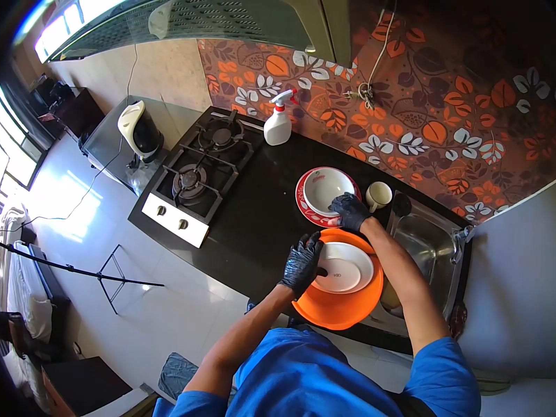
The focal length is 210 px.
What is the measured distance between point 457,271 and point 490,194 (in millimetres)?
332

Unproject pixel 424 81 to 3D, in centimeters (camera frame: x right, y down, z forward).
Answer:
(36.2, -33.2, 37.9)

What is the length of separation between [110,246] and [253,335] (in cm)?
170.6

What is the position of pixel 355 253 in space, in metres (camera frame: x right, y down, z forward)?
(0.187, 0.109, 0.489)

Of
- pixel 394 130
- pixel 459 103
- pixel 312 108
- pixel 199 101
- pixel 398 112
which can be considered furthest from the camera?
pixel 199 101

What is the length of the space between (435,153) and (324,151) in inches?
17.31

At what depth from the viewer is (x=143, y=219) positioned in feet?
2.271

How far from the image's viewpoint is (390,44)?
0.344 metres

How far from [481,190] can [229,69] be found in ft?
3.418

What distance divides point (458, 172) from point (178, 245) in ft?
3.316

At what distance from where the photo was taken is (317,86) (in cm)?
58.1

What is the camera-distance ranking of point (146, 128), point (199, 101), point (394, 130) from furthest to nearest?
1. point (199, 101)
2. point (146, 128)
3. point (394, 130)

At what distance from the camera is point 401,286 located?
0.340 m

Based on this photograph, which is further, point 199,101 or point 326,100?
point 199,101

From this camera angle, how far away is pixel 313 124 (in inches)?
29.25

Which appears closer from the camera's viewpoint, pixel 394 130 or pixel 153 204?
pixel 394 130

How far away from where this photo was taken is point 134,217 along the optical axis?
0.699 m

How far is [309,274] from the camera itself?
0.482m

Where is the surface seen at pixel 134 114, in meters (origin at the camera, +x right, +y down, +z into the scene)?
(-0.590, -0.384, 0.664)

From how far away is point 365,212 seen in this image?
0.549 meters

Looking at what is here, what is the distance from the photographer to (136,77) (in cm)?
87.9

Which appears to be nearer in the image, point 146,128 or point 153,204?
point 153,204

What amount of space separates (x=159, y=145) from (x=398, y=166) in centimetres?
103.1
